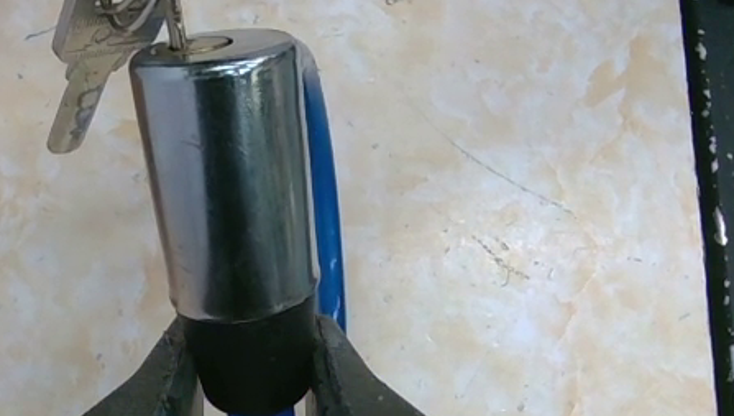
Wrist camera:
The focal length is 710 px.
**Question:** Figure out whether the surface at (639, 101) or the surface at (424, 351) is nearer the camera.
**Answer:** the surface at (424, 351)

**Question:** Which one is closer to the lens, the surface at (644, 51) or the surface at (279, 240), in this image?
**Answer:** the surface at (279, 240)

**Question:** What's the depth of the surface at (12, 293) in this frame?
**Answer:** 0.310 metres

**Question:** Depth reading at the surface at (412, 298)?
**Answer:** 0.334 metres

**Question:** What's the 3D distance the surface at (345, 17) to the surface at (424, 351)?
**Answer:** 0.177 metres

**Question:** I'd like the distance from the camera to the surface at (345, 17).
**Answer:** 0.380 metres

